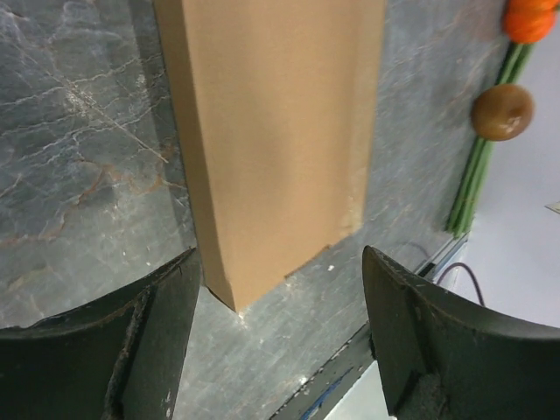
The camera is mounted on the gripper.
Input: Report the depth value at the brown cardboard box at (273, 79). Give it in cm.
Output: approx. 16.3 centimetres
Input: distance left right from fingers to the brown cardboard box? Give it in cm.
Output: left by 0.3 centimetres
